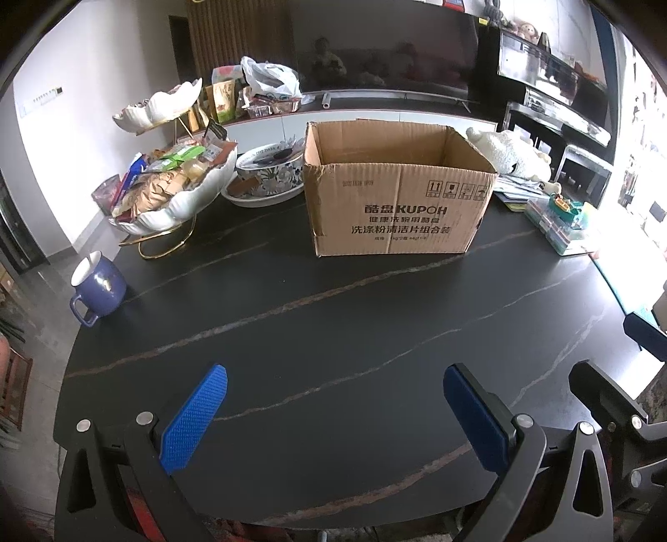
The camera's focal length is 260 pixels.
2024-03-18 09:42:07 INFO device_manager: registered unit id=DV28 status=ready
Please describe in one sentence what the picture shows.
The picture shows a dark, veined table holding an open cardboard box, a mug, a tiered snack stand and various other items, with black gripper fingers in the foreground and a large screen in the background.

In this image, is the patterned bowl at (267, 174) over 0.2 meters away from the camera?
yes

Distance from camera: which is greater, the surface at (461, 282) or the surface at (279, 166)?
the surface at (279, 166)

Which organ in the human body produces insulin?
The pancreas

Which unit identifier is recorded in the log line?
DV28

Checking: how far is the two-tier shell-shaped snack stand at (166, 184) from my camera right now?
0.317 meters

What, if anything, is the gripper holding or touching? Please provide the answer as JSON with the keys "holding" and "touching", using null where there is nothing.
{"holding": null, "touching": null}

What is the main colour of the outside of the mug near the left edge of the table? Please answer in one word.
Blue

